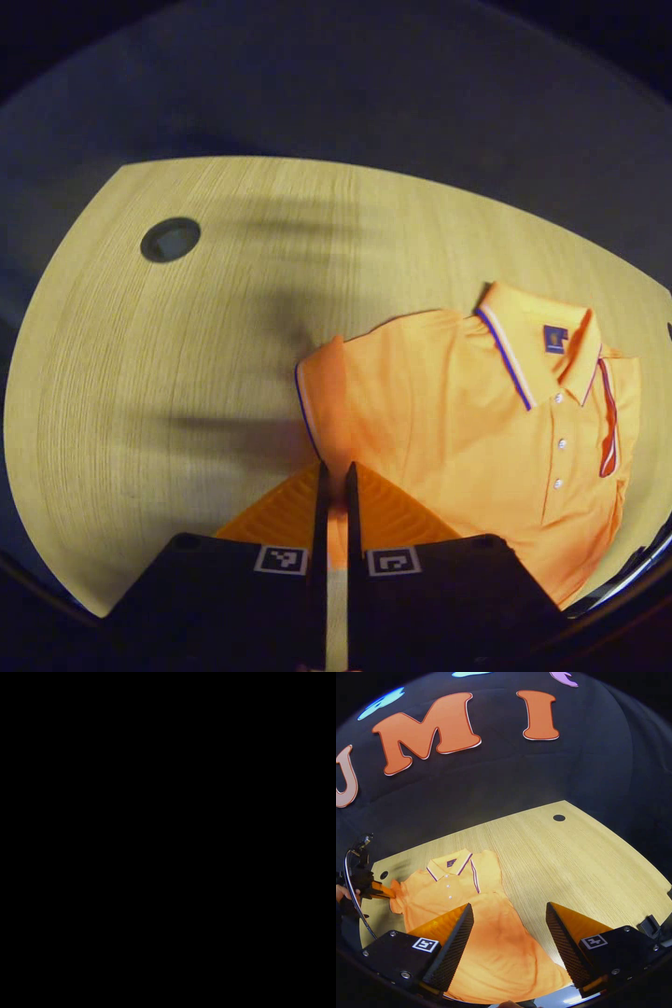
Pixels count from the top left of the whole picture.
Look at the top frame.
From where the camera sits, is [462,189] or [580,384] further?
[462,189]

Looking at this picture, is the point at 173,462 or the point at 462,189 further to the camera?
the point at 462,189

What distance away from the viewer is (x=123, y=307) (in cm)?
19.7

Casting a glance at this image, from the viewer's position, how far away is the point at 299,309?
216 millimetres

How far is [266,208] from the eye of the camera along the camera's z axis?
25.3 cm

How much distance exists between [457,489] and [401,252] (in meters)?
0.22

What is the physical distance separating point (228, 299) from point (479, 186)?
0.33m

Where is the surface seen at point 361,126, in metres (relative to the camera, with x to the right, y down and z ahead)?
(0.025, -0.243, 0.234)

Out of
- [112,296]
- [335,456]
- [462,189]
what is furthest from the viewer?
[462,189]

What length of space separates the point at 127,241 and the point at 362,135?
0.868 ft

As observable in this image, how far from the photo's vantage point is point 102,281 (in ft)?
0.67

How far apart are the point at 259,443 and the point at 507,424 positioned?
185 millimetres

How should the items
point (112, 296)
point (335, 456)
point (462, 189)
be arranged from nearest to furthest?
point (335, 456)
point (112, 296)
point (462, 189)

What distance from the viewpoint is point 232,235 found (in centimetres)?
23.6

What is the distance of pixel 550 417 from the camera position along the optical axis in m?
0.20

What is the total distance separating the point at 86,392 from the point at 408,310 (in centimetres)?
26.6

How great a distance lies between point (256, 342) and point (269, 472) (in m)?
0.10

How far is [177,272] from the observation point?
215mm

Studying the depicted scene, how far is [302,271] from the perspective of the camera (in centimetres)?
22.9

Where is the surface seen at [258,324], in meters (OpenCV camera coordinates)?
(-0.055, -0.010, 0.207)

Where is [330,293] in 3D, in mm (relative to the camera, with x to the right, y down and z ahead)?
(-5, -37, 224)

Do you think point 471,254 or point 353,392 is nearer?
point 353,392

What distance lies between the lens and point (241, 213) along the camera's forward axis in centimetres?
24.7
